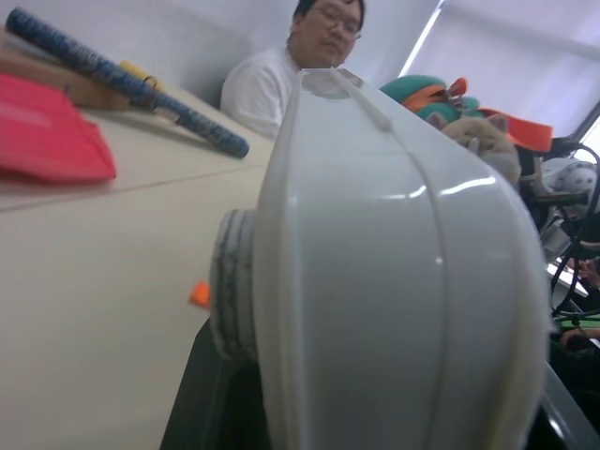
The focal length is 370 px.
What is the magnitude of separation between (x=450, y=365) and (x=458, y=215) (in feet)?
0.070

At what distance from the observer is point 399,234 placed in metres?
0.052

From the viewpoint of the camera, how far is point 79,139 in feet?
1.313

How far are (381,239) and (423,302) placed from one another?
10mm

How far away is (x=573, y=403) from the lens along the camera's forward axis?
6.4cm

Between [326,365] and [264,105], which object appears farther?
[264,105]

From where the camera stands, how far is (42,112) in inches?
15.94

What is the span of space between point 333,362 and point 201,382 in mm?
26

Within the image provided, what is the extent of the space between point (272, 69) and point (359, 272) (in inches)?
39.48

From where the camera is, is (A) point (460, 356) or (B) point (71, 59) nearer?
(A) point (460, 356)

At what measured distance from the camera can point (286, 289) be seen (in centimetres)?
5.0

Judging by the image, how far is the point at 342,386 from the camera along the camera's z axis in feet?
0.163

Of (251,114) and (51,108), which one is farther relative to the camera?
(251,114)

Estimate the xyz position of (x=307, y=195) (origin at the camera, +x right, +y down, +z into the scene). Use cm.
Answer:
(0.1, -0.5, 5.5)

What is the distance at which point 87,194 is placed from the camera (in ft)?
1.196

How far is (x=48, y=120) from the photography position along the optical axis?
0.397 m

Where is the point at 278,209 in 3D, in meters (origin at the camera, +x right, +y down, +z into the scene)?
(-0.003, -0.002, 0.054)

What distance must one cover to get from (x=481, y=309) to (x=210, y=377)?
1.75 inches

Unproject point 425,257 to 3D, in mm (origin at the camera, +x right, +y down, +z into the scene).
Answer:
(17, 4, 51)

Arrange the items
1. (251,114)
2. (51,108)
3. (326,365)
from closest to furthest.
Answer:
(326,365), (51,108), (251,114)

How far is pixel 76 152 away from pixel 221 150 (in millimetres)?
270

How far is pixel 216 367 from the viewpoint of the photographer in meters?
0.064

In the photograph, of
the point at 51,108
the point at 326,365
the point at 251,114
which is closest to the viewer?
the point at 326,365
